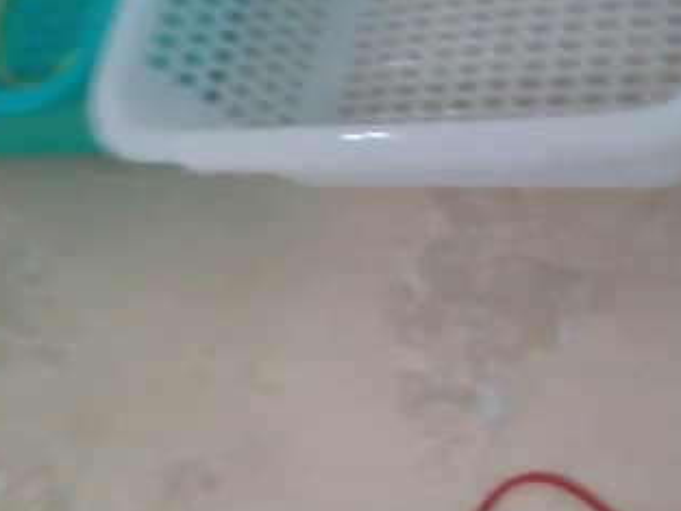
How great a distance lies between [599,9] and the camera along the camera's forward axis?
38.0 cm

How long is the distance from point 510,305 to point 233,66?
17.0 cm

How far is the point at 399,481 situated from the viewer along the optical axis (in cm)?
35.0

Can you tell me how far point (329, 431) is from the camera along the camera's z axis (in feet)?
1.235

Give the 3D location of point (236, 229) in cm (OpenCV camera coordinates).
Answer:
(-5.2, -1.3, 45.2)

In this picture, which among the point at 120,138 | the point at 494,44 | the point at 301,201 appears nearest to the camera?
the point at 120,138

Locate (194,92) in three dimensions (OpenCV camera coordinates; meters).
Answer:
(-0.062, -0.071, 0.394)

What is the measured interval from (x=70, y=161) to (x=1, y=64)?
3.89 inches

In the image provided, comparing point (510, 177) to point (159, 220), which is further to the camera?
point (159, 220)

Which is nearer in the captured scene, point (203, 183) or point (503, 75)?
point (503, 75)

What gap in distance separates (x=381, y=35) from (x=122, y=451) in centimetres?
24.4

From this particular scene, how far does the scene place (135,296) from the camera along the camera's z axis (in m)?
0.470

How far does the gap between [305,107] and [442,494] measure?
0.204m

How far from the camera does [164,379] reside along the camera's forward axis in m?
0.437

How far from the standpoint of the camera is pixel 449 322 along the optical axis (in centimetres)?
36.6

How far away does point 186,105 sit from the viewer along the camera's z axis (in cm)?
38.7

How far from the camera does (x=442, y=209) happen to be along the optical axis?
390 mm

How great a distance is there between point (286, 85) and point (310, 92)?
1.3 cm

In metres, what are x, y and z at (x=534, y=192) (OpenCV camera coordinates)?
(0.085, -0.027, 0.369)

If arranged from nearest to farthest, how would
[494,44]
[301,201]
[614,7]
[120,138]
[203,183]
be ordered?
[120,138]
[614,7]
[494,44]
[301,201]
[203,183]

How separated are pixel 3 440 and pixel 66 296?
3.30 inches

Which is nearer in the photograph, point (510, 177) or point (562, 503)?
point (562, 503)

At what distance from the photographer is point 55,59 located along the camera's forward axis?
1.881 feet
